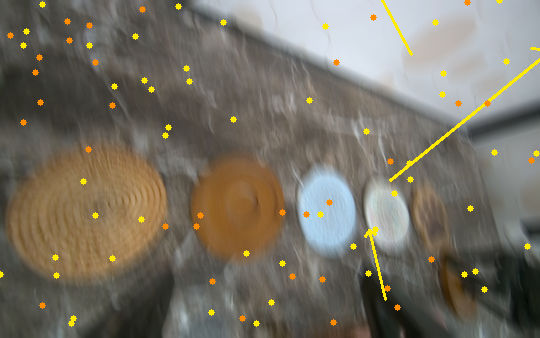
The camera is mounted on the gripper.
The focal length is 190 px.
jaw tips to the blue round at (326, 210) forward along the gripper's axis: 15.4 cm
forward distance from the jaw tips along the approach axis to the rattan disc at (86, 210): 7.1 cm
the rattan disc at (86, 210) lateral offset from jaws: Left: 15.5 cm
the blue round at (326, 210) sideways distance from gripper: Right: 8.6 cm
